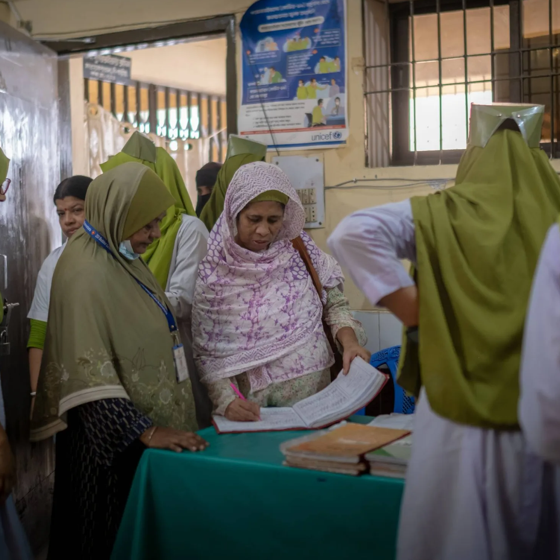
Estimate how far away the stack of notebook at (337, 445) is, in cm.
174.1
